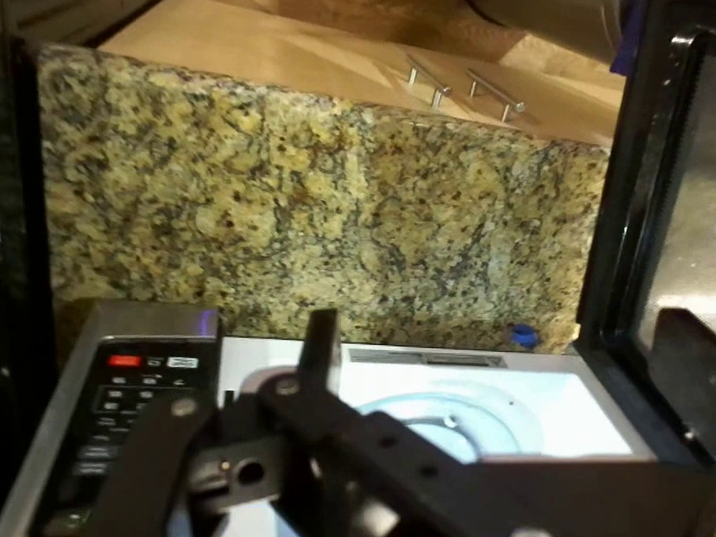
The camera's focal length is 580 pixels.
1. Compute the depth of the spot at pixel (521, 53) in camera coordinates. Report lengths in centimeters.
131.4 centimeters
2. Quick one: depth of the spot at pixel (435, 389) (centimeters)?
55.4 centimeters
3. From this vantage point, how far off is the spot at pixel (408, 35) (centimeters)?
126.5 centimeters
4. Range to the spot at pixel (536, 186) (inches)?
20.8 inches
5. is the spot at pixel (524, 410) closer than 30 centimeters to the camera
no
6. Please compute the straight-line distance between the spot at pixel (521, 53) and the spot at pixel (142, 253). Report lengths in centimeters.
109.3 centimeters
